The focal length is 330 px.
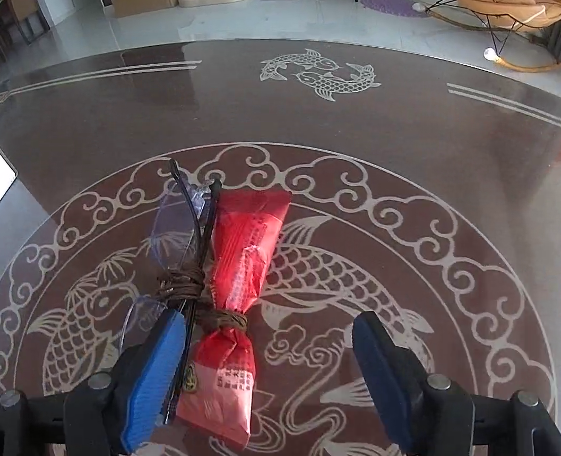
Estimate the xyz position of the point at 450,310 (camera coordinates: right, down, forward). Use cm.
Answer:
(8.7, 4.2, 14.8)

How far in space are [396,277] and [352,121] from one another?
0.421 ft

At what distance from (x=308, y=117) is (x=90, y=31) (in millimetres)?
3086

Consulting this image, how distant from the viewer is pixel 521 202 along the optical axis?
0.599 feet

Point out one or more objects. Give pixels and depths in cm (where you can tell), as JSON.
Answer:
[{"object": "red packet", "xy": [240, 308], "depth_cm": 13.6}, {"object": "folded glasses", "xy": [176, 239]}, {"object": "glass table", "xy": [447, 122]}, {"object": "brown cord", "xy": [187, 293]}]

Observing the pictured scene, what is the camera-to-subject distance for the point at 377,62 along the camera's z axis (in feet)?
0.950

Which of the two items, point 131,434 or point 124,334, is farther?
point 124,334

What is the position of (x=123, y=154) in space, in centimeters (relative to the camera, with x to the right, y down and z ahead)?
(-12.5, -5.9, 23.6)

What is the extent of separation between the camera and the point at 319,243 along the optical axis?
0.177 metres

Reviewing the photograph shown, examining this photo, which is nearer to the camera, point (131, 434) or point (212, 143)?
point (131, 434)

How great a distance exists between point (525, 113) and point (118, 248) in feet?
1.208

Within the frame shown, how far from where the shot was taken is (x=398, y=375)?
0.254ft

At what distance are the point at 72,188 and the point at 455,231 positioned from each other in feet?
0.897

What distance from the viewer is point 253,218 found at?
0.155 m

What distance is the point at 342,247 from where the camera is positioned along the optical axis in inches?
6.84

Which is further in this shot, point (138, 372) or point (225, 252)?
point (225, 252)

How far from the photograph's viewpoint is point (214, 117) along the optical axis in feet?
0.822

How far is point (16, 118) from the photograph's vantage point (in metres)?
0.321
